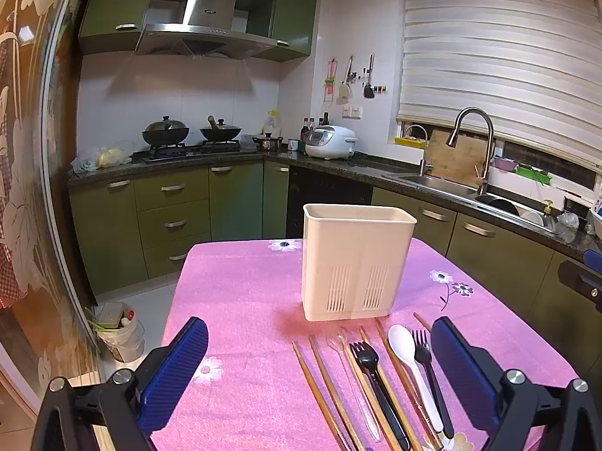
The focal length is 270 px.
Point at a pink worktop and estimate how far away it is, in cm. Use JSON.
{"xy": [242, 308], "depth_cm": 39.3}
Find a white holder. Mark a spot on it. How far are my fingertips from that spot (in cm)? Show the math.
Where the fingertips would meet: at (318, 315), depth ≈ 13.1 cm
White holder: at (356, 265), depth ≈ 34.9 cm
Ahead = object depth - fingertip depth = 34.9 - 13.1 = 21.8 cm
Right of the fingertips ≈ 5.0 cm
Down from the fingertips ≈ -0.9 cm
Distance = √(ahead² + right² + down²) = √(21.8² + 5.0² + (-0.9)²) = 22.4 cm
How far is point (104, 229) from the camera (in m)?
1.154
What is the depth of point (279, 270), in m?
0.508
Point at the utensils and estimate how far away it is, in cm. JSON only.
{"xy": [391, 391], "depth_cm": 26.7}
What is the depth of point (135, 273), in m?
1.380
